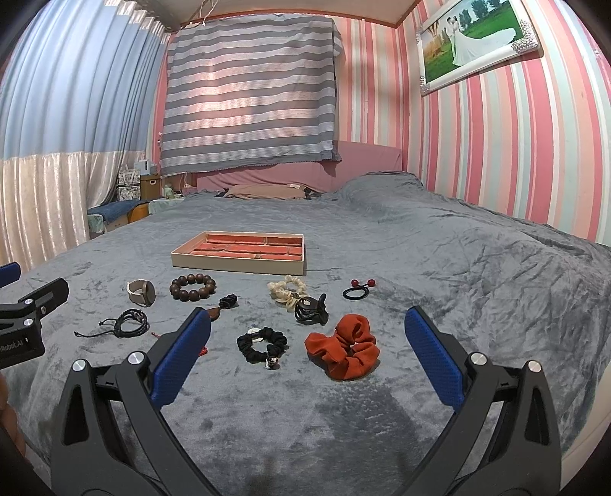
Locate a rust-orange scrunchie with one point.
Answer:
(343, 345)

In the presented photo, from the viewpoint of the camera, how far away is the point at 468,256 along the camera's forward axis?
0.494 meters

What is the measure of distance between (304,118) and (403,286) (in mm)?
1933

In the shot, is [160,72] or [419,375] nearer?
[419,375]

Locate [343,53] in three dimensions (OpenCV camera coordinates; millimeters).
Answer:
(401, -1968, 1846)

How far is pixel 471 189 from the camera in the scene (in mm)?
1187

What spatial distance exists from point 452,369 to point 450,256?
0.573 metres

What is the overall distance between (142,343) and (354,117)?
2.417 meters

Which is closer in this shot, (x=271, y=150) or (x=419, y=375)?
(x=419, y=375)

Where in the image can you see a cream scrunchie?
[286,292]

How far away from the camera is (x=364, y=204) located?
53.40 inches

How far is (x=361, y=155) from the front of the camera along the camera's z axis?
82.89 inches

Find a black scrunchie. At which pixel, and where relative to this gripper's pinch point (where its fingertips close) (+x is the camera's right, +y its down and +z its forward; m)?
(262, 343), offset (-0.062, 0.106, 0.178)

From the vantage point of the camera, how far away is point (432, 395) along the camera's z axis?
0.657 ft

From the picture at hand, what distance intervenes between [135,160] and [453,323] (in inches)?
113.75

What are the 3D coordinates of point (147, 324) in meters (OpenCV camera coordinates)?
(-0.252, 0.130, 0.299)

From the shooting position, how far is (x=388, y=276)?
1.730ft

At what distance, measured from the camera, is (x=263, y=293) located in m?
0.439

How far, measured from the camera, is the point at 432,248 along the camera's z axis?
60.5 cm

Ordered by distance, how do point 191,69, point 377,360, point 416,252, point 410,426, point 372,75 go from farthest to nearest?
point 372,75 > point 191,69 > point 416,252 > point 377,360 > point 410,426
